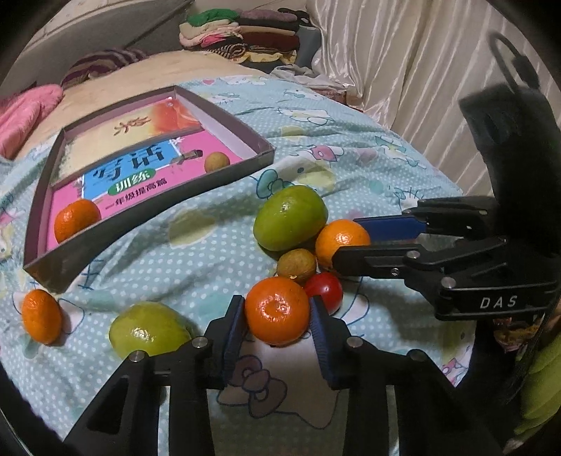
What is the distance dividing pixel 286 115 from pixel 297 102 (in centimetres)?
9.8

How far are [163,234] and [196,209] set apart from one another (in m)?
0.03

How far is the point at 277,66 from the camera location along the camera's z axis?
3.981 feet

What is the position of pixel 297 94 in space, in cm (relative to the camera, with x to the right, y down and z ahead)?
(4.0, -32.1, 37.4)

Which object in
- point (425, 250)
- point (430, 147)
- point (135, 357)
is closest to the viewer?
point (135, 357)

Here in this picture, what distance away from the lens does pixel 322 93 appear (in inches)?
42.96

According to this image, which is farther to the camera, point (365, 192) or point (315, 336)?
point (365, 192)

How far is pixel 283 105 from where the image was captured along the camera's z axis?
1.047 feet

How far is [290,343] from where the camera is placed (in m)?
0.12

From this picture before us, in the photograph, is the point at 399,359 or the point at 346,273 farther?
the point at 346,273

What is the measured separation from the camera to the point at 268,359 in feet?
0.36

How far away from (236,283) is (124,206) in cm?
11.7

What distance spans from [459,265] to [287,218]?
103 mm

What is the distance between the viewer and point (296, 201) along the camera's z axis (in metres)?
0.14

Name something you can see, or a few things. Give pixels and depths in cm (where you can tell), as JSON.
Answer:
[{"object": "red tomato", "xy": [324, 288], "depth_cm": 12.6}, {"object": "smaller green fruit", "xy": [149, 332], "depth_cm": 8.3}, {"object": "small brown fruit", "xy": [296, 265], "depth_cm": 13.8}, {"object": "loose tangerine", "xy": [41, 321]}, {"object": "large green fruit", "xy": [290, 218], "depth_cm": 13.3}, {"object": "shallow box", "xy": [245, 172], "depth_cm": 15.4}]

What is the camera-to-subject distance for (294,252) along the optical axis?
14.2 centimetres

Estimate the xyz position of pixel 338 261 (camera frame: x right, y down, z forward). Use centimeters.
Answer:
(3.5, 0.9, 12.4)

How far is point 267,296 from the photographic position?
0.11 m
